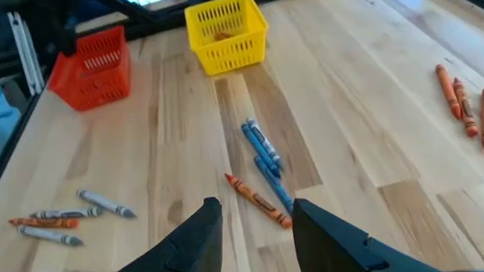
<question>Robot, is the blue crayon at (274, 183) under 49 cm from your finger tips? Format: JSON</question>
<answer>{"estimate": true}</answer>
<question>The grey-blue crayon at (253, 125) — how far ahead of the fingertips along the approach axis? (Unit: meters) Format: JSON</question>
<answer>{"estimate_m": 0.264}</answer>
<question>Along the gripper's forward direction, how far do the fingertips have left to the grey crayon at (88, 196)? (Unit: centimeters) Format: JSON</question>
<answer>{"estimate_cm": 21.6}</answer>
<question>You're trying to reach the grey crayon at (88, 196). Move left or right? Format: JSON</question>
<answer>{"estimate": "left"}</answer>
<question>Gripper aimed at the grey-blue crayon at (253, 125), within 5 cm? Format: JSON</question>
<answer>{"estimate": true}</answer>
